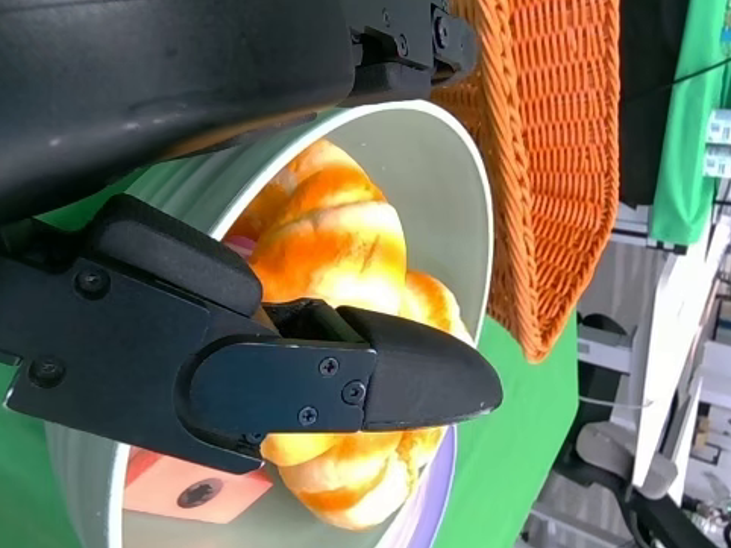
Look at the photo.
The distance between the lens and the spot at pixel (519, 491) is 71.0 centimetres.
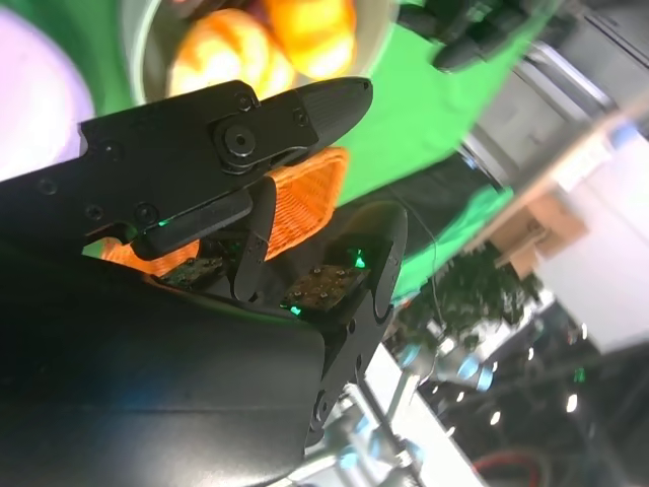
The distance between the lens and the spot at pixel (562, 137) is 208.5 centimetres.
